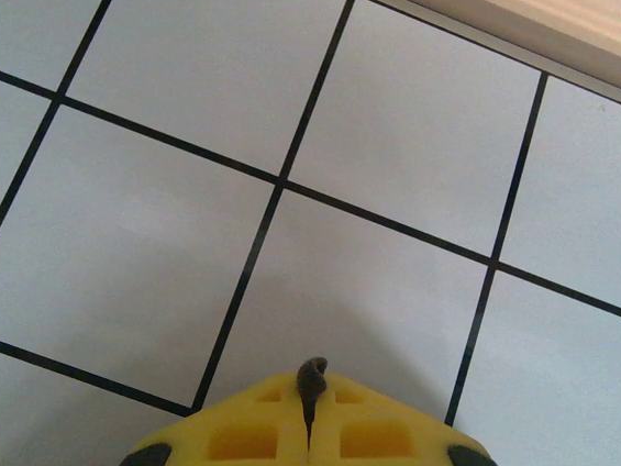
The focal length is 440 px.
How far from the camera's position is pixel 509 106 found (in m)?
0.20

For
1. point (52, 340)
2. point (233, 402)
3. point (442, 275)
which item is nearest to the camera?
point (233, 402)

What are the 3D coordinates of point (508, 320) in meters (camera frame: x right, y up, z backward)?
(0.086, -0.038, -0.189)

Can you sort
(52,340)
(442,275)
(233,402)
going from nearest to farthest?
(233,402) < (52,340) < (442,275)

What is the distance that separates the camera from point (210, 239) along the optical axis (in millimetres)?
177

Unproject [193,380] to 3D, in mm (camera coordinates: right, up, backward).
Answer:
(-46, -58, -168)

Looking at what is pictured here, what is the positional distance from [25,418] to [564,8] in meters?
0.28

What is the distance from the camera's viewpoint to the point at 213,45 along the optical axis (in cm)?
19.0

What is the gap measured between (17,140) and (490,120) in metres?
0.20

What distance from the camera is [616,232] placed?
7.98 inches

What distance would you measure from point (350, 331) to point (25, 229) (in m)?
0.14

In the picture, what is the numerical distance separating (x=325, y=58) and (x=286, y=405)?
16.2cm

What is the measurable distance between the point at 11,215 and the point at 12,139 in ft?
0.10

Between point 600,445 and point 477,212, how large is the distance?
0.367 ft

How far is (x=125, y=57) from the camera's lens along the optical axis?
7.26 inches

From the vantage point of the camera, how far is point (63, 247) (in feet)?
0.55

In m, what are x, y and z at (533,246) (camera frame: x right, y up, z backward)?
(0.100, -0.006, -0.196)

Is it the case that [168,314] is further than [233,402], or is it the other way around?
[168,314]

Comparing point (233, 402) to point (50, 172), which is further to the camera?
point (50, 172)

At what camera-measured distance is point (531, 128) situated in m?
0.20

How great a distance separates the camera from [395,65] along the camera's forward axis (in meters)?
0.20

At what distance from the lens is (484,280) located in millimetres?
190

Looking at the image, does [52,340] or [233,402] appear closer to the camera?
[233,402]
